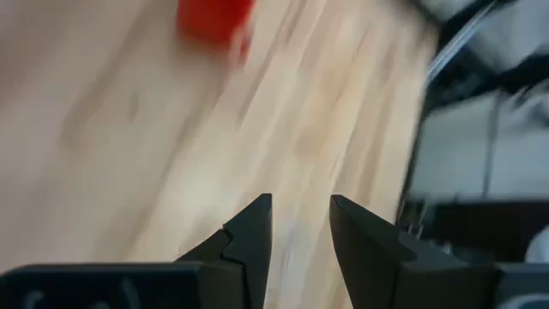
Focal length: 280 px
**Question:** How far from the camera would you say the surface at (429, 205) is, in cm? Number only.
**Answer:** 50

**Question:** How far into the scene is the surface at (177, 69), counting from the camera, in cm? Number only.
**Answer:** 35

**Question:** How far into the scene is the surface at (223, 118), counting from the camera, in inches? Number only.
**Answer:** 15

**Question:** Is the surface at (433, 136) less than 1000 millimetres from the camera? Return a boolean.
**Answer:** True

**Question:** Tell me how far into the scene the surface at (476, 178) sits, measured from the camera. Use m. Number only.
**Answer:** 0.47

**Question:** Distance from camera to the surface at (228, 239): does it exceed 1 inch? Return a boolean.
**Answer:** True

